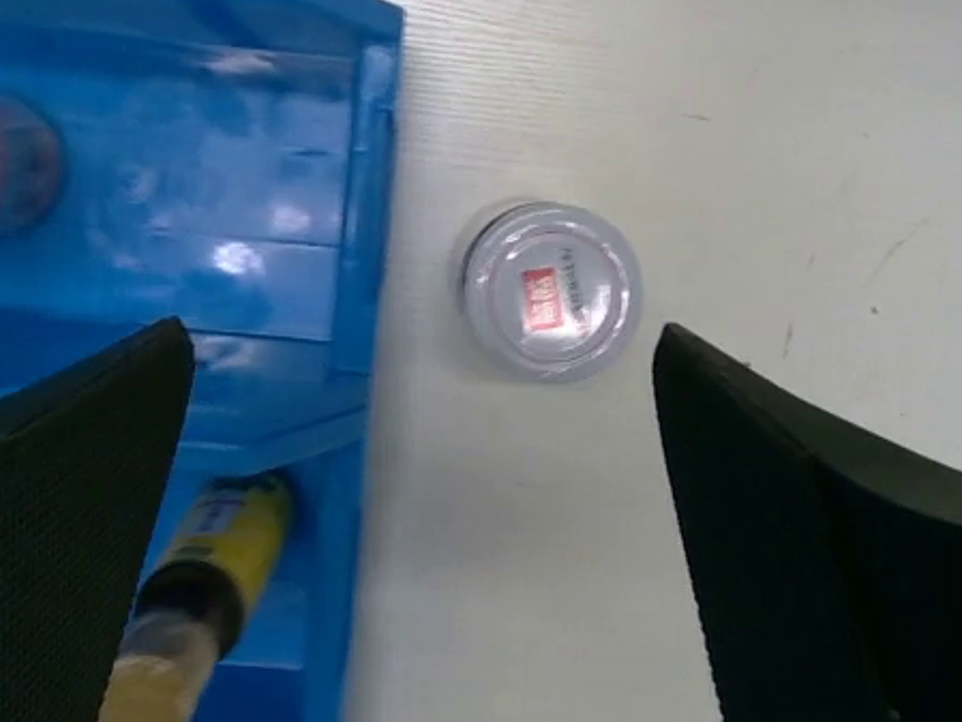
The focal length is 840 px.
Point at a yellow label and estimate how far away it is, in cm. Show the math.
Location: (232, 528)
Opposite edges: (194, 508), (279, 553)
Apparent size = sqrt((279 - 194)**2 + (553 - 508)**2) = 96 px
True size ~ 3.7 cm
Depth = focal length * true size / apparent size = 840 * 3.7 / 96 = 32.4 cm
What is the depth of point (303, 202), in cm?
37.0
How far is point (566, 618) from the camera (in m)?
0.390
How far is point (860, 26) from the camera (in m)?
0.377
